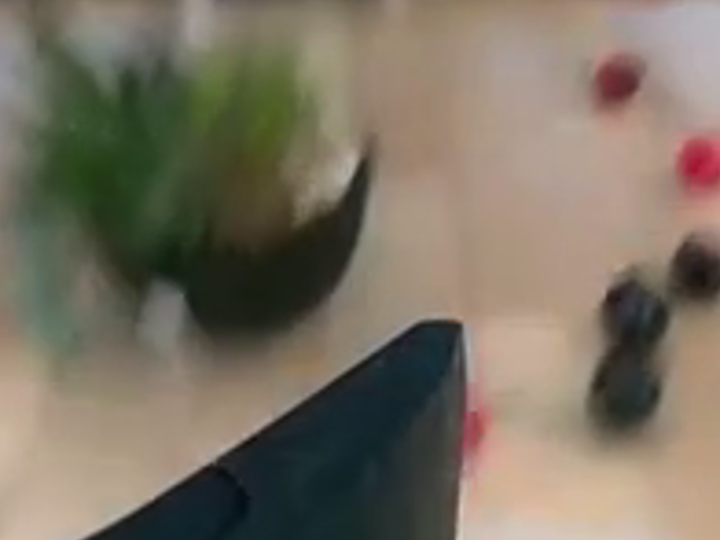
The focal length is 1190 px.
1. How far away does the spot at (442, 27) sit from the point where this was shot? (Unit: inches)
24.3 in
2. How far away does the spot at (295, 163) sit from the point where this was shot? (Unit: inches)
15.1 in
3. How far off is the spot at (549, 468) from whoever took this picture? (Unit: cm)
37.2 cm
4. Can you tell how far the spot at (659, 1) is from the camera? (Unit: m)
0.635 m
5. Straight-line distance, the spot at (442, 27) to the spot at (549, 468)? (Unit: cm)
31.0 cm
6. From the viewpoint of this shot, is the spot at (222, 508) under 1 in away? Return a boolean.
false
